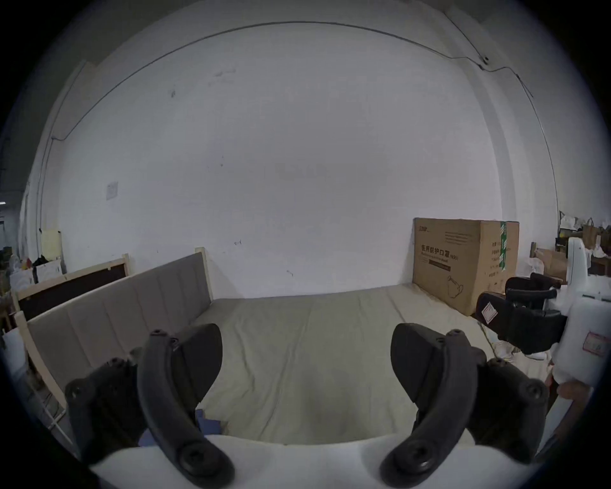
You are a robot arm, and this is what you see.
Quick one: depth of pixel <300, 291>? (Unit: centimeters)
120.3
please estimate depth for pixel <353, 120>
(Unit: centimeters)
106.5
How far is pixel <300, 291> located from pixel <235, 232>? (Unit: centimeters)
58.7
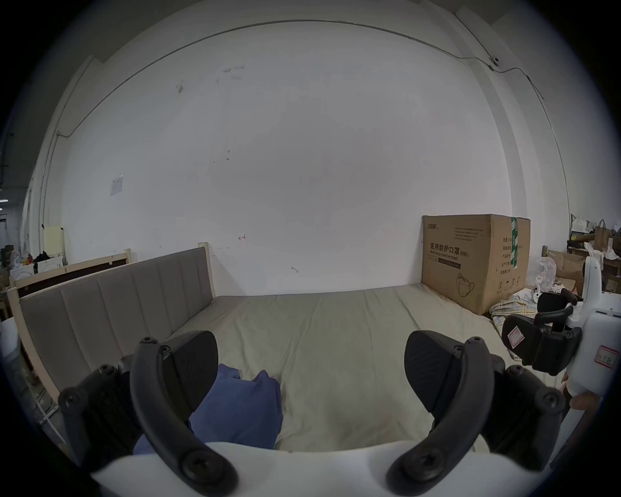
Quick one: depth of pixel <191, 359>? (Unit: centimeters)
6.3
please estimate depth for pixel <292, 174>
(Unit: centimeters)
109.8
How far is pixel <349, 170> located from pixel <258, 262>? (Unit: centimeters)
83.7
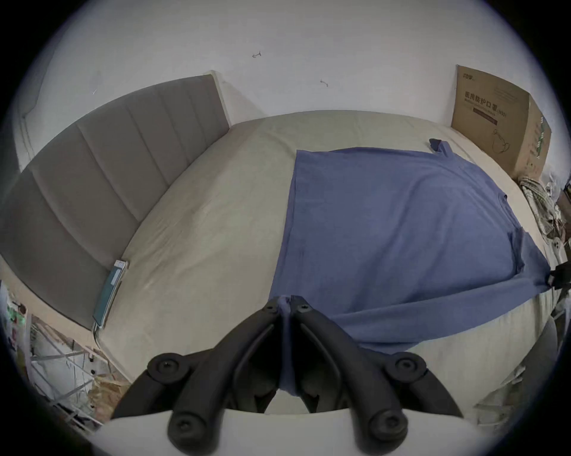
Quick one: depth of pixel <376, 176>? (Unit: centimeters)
30.3
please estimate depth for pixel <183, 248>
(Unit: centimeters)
26.6
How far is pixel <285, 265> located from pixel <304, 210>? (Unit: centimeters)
10.3
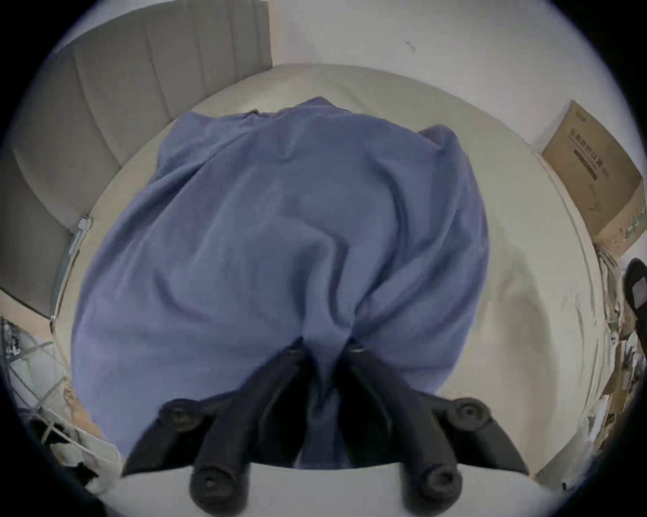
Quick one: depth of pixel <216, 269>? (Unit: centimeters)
12.2
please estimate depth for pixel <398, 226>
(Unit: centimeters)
13.0
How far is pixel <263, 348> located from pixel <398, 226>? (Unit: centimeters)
12.4
